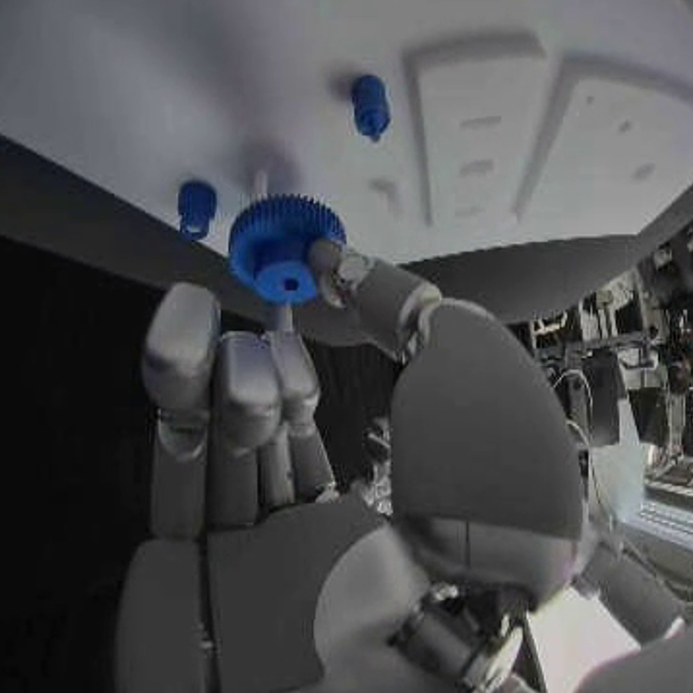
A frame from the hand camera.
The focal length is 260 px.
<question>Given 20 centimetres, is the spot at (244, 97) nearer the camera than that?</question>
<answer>yes</answer>
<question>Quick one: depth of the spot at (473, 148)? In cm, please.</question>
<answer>about 10.2 centimetres</answer>
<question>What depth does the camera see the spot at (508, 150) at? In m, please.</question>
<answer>about 0.101 metres</answer>
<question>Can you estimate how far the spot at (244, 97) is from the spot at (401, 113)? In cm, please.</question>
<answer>about 6.6 centimetres</answer>
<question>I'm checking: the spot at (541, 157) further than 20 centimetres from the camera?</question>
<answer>no</answer>
